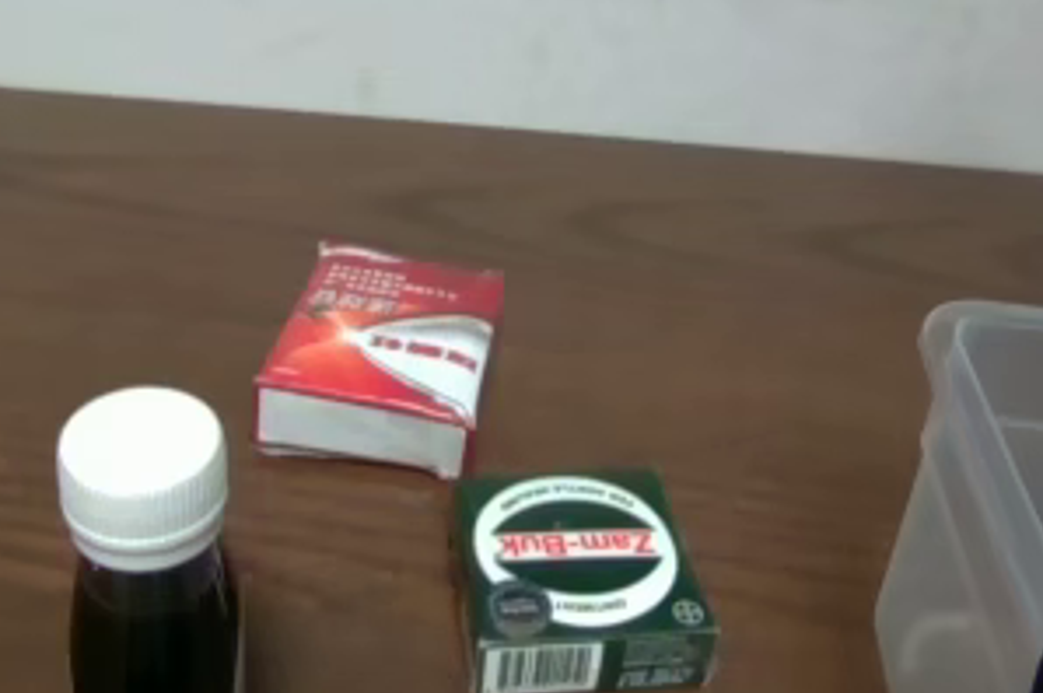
Left or right: which way does the dark green Zam-Buk box at (582, 600) travel to reach the bottle in this shot? Format: JSON
Answer:
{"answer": "left"}
Is the dark green Zam-Buk box at (582, 600) under 100 mm across? Format: JSON
Answer:
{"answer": true}
